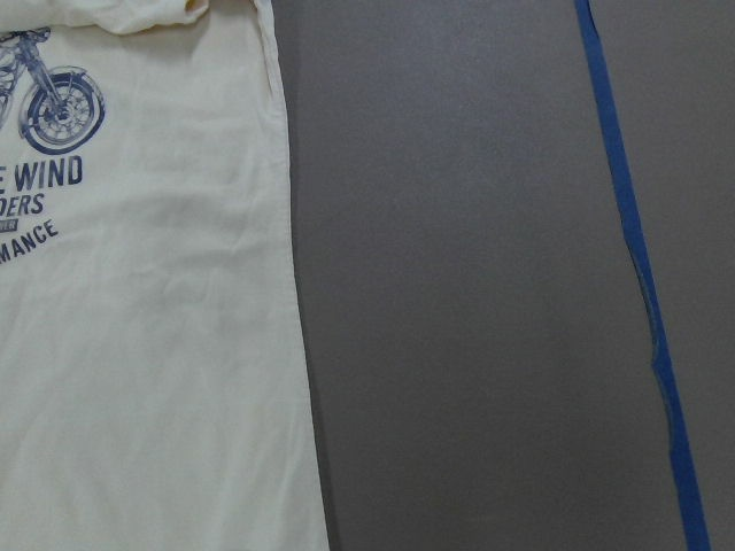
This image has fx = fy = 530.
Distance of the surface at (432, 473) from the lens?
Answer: The distance between the lens and the surface at (432, 473) is 24.8 cm.
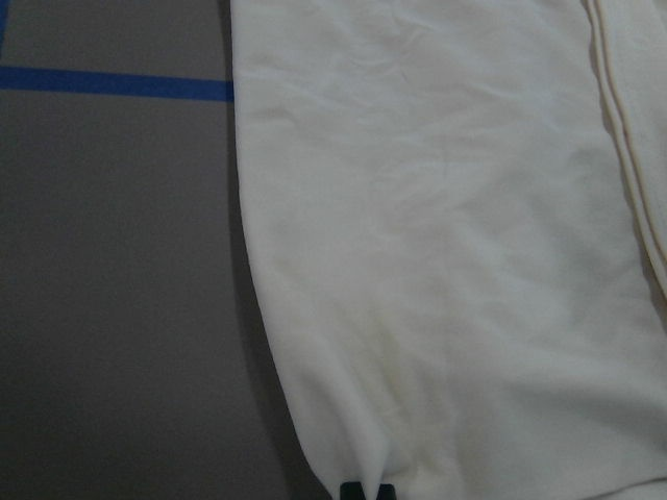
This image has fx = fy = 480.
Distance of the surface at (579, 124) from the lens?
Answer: The distance between the lens and the surface at (579, 124) is 22.7 cm.
